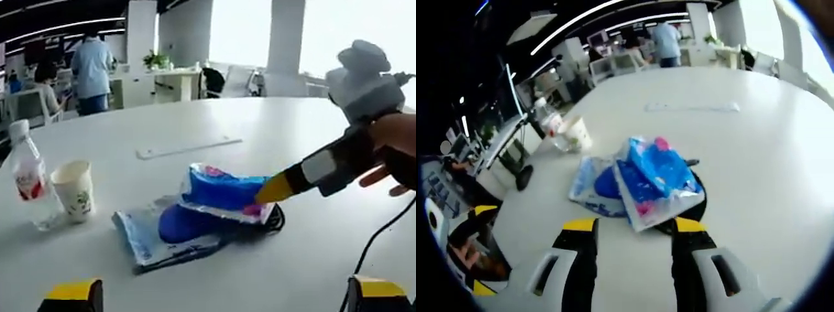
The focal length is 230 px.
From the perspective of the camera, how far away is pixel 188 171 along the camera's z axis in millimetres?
370

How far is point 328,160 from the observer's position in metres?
0.18

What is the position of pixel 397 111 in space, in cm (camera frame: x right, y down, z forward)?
(16.4, -4.6, 15.1)

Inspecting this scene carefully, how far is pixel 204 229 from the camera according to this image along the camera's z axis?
0.32 meters

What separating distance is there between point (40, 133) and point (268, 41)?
3.23 m

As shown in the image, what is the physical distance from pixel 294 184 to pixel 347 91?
10.0cm

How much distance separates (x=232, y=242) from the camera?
1.004 ft

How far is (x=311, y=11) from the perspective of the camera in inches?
91.94

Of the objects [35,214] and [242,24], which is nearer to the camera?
[35,214]

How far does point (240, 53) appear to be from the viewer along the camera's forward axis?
3.76 metres

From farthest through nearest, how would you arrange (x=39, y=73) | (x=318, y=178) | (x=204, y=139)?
(x=39, y=73) → (x=204, y=139) → (x=318, y=178)

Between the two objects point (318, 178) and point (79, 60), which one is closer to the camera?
point (318, 178)

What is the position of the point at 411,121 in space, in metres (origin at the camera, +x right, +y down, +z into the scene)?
(0.162, -0.034, 0.133)

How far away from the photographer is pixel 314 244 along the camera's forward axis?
0.30 m

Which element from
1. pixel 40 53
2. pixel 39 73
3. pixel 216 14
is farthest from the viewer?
pixel 216 14

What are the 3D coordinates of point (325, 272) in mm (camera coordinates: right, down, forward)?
(154, 149, 248)

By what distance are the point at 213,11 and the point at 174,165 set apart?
4.75 m

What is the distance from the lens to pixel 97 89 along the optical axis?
2.32m

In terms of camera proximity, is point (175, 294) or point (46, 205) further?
point (46, 205)

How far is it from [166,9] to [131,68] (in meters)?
2.46

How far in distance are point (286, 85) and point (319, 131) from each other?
0.98 m

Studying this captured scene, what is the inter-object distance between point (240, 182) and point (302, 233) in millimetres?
125

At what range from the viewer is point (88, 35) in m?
2.13
